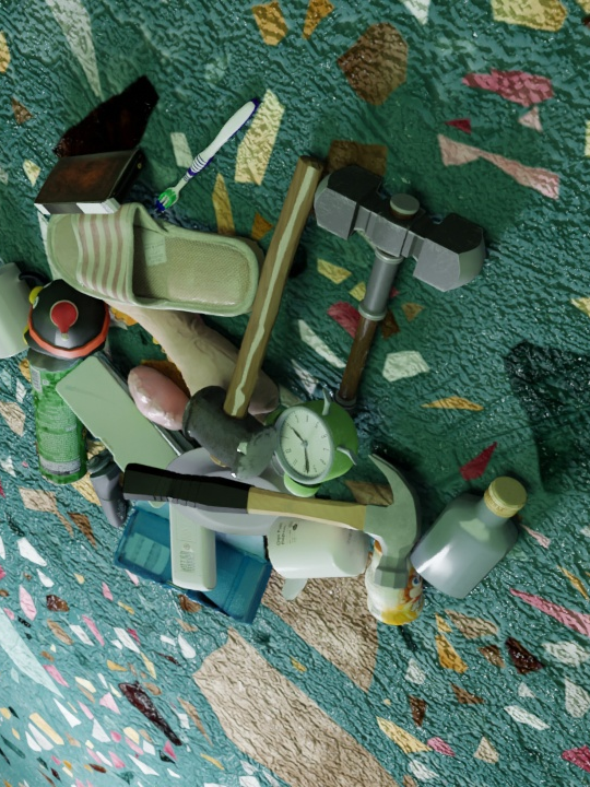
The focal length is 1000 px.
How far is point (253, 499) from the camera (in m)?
1.055
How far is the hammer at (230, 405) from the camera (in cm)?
95.7
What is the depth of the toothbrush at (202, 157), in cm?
95.8
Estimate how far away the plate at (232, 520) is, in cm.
116.4
